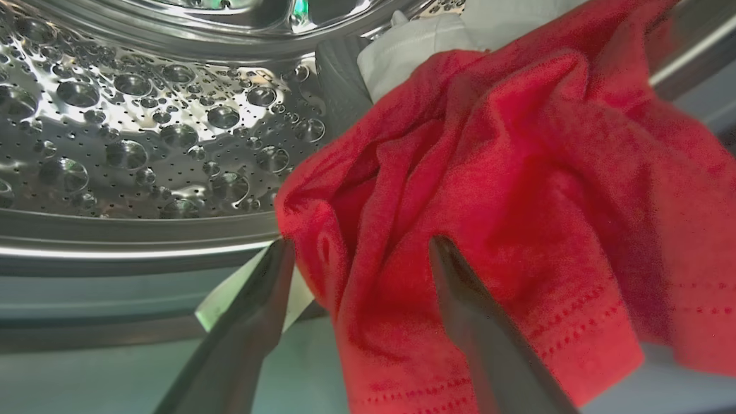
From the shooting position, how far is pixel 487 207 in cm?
10.5

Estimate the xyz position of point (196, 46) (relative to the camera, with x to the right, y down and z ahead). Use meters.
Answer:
(-0.150, -0.140, 0.287)

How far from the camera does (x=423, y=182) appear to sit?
4.30 inches

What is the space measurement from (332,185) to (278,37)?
244mm

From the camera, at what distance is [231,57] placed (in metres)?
0.295

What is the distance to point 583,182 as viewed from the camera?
91mm

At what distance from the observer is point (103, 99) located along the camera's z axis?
0.763 feet

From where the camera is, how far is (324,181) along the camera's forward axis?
0.396ft

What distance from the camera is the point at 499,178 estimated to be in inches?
4.11

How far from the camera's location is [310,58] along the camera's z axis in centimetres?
30.3

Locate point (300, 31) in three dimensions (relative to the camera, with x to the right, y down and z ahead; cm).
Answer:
(-6.1, -16.1, 30.5)

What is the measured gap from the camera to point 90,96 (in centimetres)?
22.9

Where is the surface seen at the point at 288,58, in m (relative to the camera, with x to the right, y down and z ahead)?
(-0.071, -0.134, 0.303)
